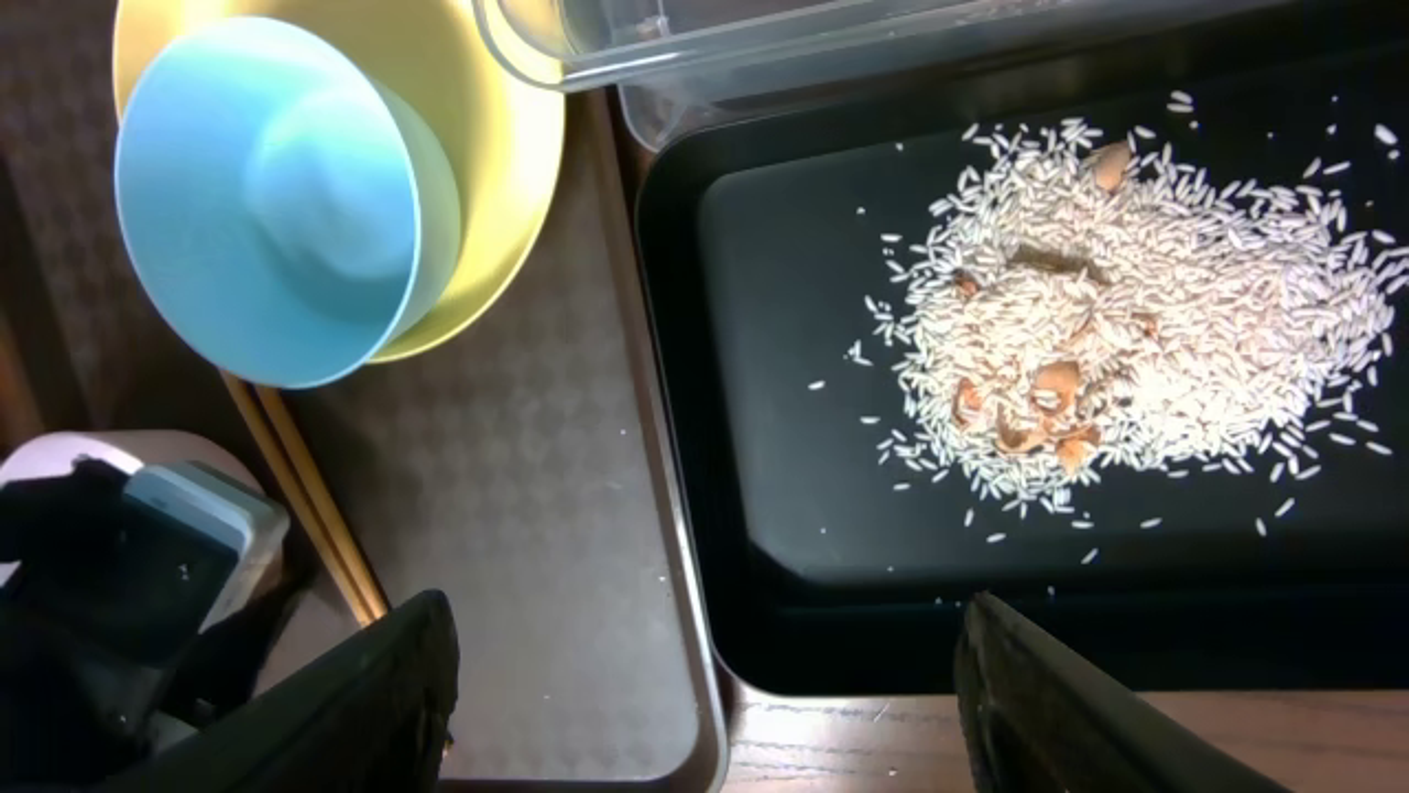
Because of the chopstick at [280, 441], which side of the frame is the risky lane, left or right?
left
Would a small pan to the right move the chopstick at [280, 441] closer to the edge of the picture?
yes
